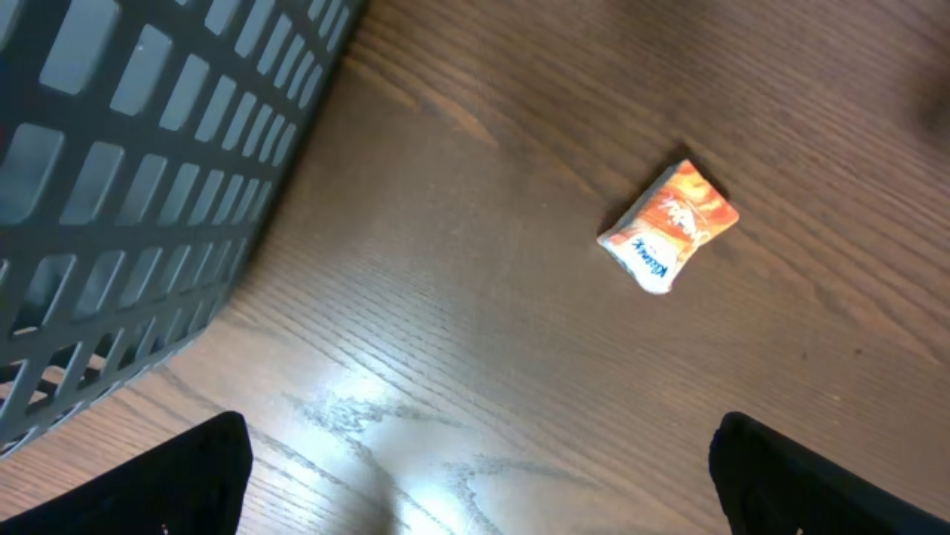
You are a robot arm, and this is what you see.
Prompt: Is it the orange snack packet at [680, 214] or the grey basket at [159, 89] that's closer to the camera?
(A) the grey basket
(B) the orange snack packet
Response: (A) the grey basket

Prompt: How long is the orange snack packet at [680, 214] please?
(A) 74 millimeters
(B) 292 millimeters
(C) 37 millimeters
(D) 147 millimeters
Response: (A) 74 millimeters

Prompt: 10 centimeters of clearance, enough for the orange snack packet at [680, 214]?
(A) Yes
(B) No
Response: (A) Yes

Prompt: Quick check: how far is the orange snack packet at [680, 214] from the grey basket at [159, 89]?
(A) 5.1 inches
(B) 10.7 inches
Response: (B) 10.7 inches

